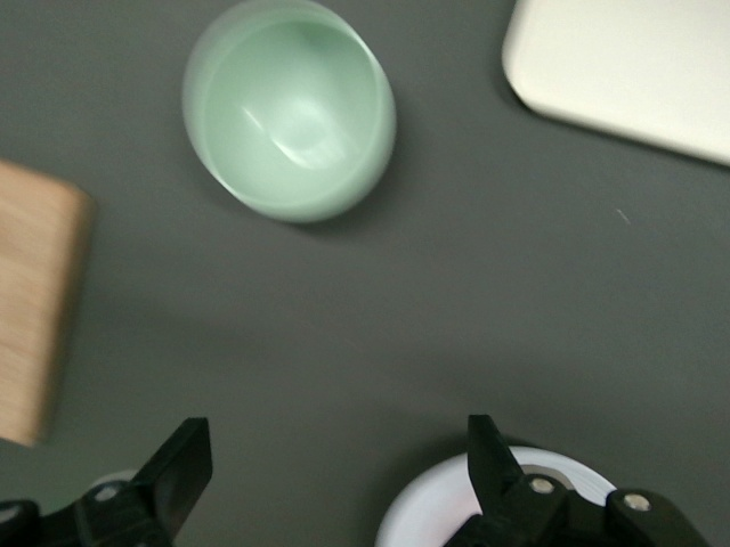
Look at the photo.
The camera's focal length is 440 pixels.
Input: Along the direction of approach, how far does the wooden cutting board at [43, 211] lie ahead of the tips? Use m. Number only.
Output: 0.206
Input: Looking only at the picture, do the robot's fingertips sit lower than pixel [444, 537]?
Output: no
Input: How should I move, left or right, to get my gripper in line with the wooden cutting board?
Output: left
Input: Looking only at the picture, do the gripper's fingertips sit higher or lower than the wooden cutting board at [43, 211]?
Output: lower
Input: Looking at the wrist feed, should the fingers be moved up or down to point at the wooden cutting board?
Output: up
